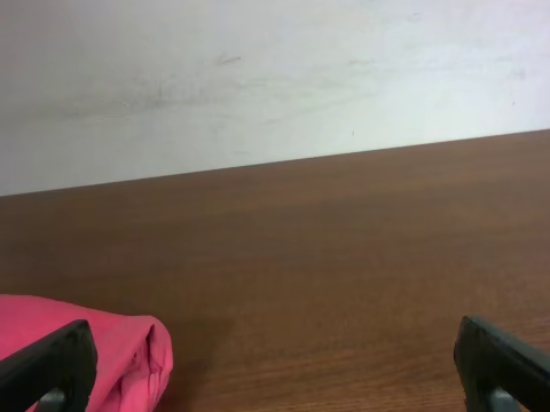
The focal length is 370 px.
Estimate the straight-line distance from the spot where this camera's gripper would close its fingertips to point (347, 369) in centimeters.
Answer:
20.7

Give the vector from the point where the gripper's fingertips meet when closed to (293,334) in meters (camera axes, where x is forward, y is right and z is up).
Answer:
(0.213, 0.016, -0.073)

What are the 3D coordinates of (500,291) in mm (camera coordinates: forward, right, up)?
(323, 198, -75)

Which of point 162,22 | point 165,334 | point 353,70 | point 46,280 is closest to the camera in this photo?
point 165,334

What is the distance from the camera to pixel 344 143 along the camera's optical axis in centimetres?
61.6

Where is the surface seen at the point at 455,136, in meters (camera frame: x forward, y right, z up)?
(0.619, 0.303, 0.116)

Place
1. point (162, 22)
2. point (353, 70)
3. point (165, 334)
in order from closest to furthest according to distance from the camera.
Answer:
point (165, 334), point (162, 22), point (353, 70)

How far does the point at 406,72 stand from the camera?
566mm

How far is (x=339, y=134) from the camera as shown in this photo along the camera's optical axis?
60.9 cm

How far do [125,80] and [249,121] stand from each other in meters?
0.19

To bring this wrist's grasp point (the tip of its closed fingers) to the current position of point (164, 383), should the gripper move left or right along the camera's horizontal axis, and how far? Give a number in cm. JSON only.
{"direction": "left", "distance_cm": 7.4}

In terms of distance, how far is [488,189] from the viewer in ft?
1.56

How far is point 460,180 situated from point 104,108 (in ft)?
1.74

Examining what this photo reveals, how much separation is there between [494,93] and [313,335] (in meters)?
0.51

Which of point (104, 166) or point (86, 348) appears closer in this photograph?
point (86, 348)

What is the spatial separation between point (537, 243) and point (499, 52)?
336 millimetres

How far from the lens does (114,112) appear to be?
57.5 centimetres

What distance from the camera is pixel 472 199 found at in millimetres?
458

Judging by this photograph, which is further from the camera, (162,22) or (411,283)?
(162,22)

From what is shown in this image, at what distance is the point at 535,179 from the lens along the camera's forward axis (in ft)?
1.59

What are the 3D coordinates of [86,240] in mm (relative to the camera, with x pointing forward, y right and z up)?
(478, -242, -45)

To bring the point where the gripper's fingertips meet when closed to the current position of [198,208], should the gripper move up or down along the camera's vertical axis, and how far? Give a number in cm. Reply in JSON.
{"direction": "up", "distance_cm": 3.0}

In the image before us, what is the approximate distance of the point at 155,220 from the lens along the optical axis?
1.644 feet

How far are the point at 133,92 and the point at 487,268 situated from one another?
52.1 cm

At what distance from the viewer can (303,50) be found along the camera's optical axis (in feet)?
1.79

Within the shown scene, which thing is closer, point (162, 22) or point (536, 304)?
point (536, 304)

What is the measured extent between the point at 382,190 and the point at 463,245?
0.473ft
